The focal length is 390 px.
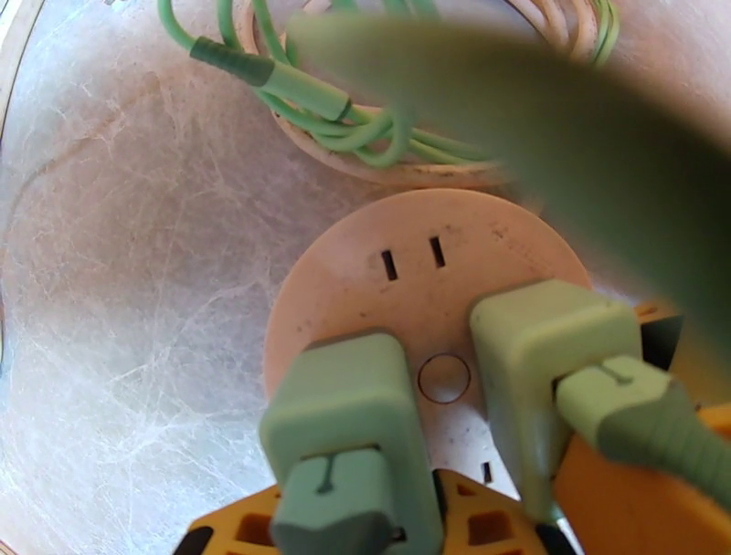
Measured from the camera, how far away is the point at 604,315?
50 millimetres

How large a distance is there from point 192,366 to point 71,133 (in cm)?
13.2

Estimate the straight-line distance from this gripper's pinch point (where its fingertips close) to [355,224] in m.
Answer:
0.066

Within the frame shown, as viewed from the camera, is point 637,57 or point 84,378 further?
point 84,378

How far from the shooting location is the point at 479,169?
0.117 meters

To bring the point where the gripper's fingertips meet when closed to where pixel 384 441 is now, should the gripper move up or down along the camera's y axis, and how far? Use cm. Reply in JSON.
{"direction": "up", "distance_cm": 2.5}

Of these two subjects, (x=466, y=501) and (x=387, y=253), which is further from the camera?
(x=387, y=253)

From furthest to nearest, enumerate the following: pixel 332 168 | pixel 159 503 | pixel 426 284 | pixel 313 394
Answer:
pixel 159 503, pixel 332 168, pixel 426 284, pixel 313 394

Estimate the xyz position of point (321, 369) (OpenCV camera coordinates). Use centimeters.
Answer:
(-1.0, 1.6, 7.9)

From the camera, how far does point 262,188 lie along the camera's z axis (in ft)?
0.415

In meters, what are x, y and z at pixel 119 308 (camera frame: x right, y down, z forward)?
(-0.104, 0.007, 0.136)

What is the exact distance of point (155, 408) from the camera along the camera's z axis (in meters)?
0.139

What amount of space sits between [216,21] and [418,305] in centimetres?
14.2

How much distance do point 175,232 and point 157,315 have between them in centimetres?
3.4

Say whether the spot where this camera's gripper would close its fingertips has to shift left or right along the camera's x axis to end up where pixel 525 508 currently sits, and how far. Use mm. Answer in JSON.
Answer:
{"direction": "right", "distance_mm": 28}

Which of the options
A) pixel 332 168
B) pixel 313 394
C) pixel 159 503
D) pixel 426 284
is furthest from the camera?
pixel 159 503

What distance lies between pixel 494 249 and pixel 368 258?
1.29 inches

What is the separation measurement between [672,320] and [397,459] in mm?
67

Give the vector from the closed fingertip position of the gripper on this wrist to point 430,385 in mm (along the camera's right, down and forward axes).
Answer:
(15, -23, 10)

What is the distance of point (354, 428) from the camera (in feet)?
0.191

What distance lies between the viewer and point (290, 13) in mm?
118

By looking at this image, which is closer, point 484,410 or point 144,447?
point 484,410

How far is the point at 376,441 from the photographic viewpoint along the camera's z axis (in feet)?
0.189

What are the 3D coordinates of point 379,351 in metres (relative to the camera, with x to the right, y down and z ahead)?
(0.003, 0.013, 0.083)

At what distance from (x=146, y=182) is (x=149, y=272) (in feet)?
0.119

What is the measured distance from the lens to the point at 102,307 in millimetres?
136

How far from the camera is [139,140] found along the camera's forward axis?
127 mm
